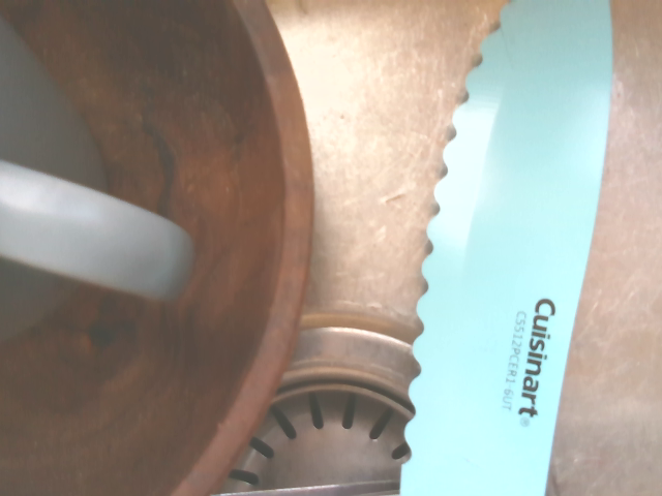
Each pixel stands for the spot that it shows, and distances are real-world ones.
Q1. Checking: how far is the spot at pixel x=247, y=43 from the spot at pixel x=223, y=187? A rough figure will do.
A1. 4 centimetres

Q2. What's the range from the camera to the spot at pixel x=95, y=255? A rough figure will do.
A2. 9 centimetres

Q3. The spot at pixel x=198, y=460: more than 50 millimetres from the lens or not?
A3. yes

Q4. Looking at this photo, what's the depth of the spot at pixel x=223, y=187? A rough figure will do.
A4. 16 centimetres

